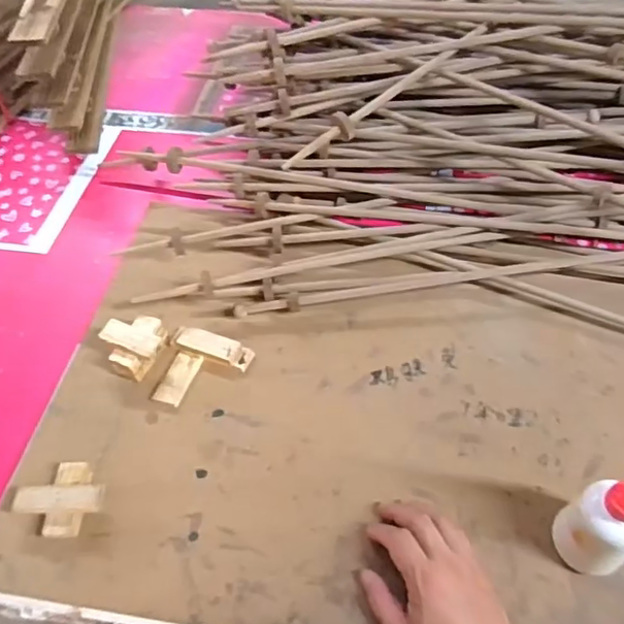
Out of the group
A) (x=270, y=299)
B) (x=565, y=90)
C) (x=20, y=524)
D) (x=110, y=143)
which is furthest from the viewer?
(x=110, y=143)

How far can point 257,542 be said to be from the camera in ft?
1.817

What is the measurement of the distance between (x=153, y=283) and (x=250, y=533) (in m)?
0.335

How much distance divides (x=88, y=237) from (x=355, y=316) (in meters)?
0.393

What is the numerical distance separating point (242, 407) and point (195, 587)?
17.9 centimetres

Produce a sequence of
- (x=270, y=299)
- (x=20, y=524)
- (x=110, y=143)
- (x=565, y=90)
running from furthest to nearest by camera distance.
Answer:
(x=110, y=143) → (x=565, y=90) → (x=270, y=299) → (x=20, y=524)

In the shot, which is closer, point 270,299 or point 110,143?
point 270,299

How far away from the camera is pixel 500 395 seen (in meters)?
0.623

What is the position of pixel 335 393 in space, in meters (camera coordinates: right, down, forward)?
(0.027, 0.089, 0.642)

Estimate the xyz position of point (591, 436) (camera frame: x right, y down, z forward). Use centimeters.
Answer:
(28.4, 12.7, 58.2)

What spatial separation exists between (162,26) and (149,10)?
0.056m

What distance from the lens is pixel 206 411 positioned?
63.7 centimetres

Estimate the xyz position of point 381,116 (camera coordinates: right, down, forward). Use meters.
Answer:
(0.094, -0.262, 0.780)

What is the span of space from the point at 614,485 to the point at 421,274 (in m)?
0.326

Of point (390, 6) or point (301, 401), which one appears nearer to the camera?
point (301, 401)

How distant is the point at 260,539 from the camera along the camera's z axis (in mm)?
555

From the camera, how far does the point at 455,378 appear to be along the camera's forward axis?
0.638m

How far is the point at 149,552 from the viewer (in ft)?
1.831

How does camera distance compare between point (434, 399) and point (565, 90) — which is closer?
point (434, 399)

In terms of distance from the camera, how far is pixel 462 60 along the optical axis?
0.740 m

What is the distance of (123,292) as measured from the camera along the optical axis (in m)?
0.733

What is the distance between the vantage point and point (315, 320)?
692mm

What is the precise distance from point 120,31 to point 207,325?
0.690 m
